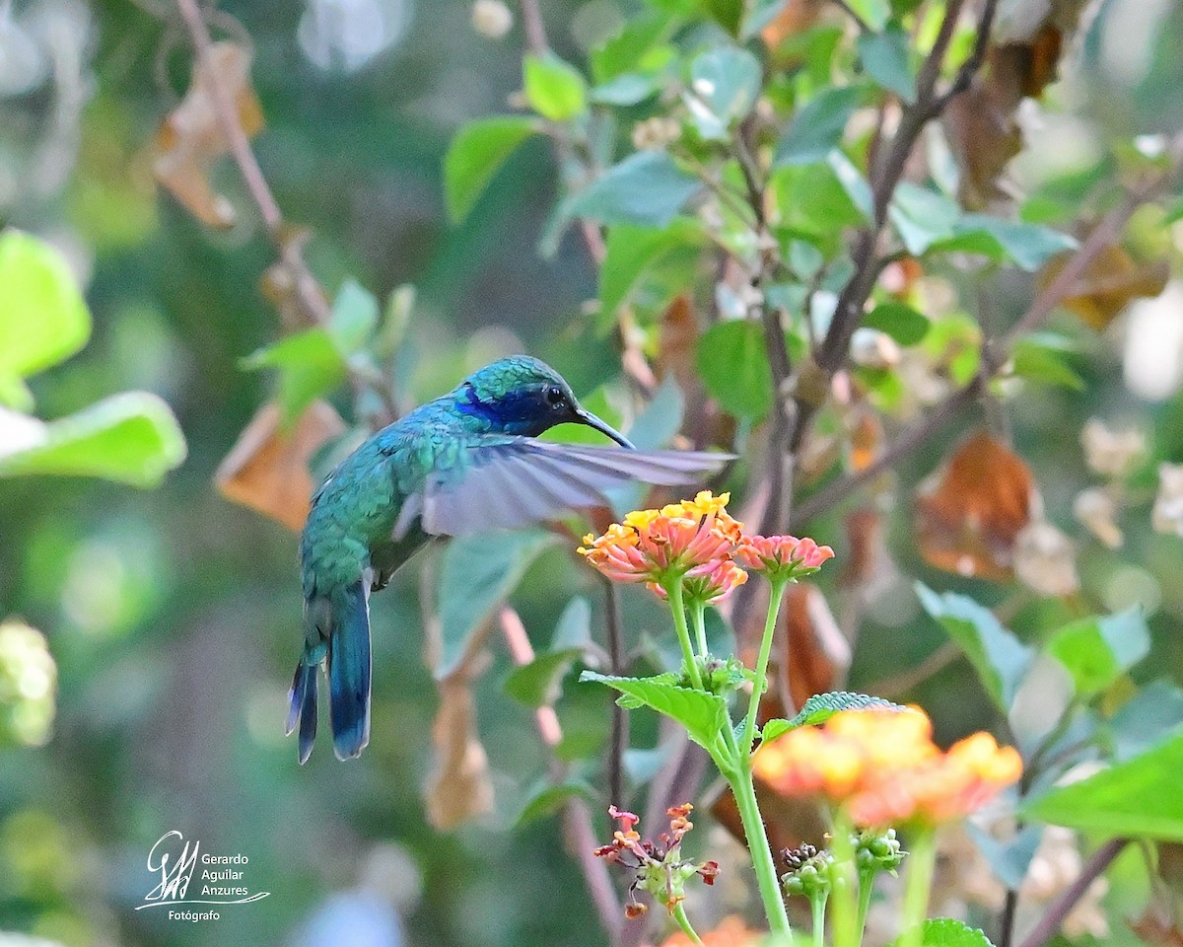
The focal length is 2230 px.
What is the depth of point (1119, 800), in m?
0.37
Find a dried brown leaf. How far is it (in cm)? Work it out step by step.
Pixel: (205, 132)
Endpoints: (185, 206), (231, 42)
Span in the image = √((231 - 185)² + (206 - 42)²) = 170 px
Physical span ≈ 5.2 cm
Depth = focal length × physical span / span in the image = 2230 × 5.2 / 170 = 68.2 cm
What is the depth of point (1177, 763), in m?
0.36
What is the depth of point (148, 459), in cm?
42.8
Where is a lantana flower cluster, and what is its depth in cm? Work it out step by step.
Pixel: (886, 767)
Endpoints: (756, 758), (1016, 776)
Span in the image = √((1016 - 756)² + (776 - 758)²) = 261 px
Physical span ≈ 4.2 cm
Depth = focal length × physical span / span in the image = 2230 × 4.2 / 261 = 35.9 cm
